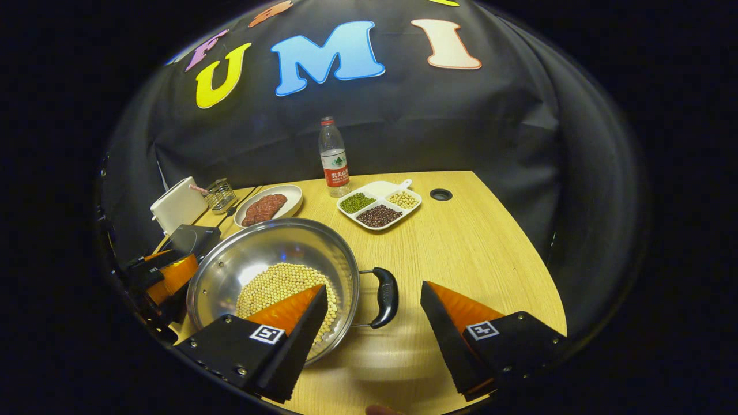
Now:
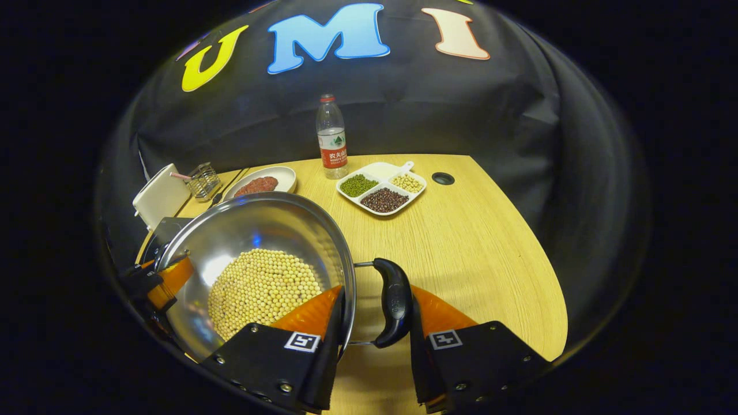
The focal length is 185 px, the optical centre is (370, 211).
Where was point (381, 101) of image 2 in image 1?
[380, 121]
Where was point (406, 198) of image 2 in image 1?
[399, 214]
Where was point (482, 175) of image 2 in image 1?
[482, 189]
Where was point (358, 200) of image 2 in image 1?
[355, 216]
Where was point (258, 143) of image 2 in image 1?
[270, 162]
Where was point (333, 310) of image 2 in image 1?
moved
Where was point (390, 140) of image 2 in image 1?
[391, 158]
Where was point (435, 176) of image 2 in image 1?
[433, 193]
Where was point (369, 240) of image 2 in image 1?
[361, 252]
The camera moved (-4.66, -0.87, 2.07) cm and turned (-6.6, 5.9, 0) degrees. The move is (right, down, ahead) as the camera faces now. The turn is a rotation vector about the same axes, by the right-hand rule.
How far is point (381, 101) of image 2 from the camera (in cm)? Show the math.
Match in image 1: (380, 121)
Lens distortion: too large to triangulate
Depth ≈ 40.4 cm
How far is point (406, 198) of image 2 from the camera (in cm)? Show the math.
Match in image 1: (399, 214)
Lens distortion: small
With the camera's turn undone = (399, 214) rotated by (6.6, -5.9, 0) degrees = (380, 193)
Parallax in x = 380 − 406 = -26 px
Pixels from centre = 380 − 370 = 10 px
Depth = (focal length × move right − pixels from centre × move ahead) ÷ parallax = (185 × (-4.66) − 10 × 2.07) ÷ (-26) = (-862.1 − 20.7) ÷ (-26) = -882.8 ÷ (-26) = 34.0 cm
